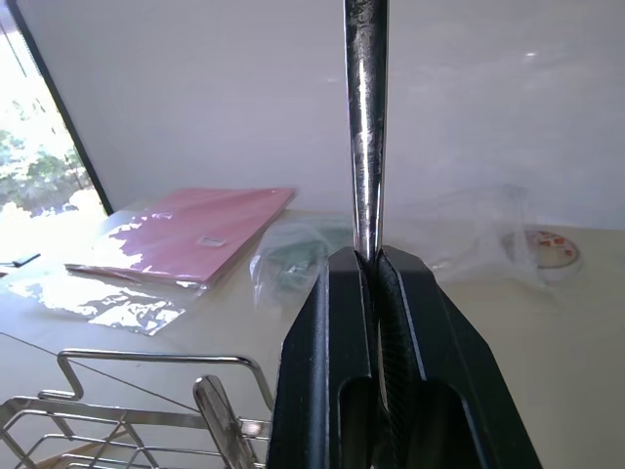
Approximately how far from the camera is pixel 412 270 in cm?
7.6

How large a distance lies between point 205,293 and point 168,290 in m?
0.064

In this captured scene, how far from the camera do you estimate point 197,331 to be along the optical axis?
0.452 meters

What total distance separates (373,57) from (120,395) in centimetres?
41.6

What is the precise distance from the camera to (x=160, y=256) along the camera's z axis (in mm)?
623

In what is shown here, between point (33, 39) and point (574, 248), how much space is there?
51.61 inches

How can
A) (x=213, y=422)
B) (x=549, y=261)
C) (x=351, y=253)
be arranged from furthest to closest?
1. (x=549, y=261)
2. (x=213, y=422)
3. (x=351, y=253)

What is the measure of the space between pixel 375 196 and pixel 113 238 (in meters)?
0.743

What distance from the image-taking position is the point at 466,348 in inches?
2.42

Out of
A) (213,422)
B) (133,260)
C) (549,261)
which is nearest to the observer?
(213,422)

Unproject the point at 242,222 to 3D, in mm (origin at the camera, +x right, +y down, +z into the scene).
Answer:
(-116, -20, 680)

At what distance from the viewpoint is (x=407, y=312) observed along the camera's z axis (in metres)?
0.066

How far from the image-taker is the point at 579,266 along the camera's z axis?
1.374 feet

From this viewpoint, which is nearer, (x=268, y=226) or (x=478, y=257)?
(x=478, y=257)

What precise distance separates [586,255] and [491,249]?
0.334 ft

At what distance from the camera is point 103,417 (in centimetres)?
20.5

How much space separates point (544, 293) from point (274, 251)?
31.7cm

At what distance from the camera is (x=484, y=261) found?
0.445m

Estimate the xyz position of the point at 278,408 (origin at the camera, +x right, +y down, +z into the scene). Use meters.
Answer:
(-0.004, 0.026, 0.057)

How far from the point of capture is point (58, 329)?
512 millimetres

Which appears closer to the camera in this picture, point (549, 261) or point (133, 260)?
point (549, 261)

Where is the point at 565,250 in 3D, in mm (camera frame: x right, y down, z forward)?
(299, 20, 442)

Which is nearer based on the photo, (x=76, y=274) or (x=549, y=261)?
(x=549, y=261)
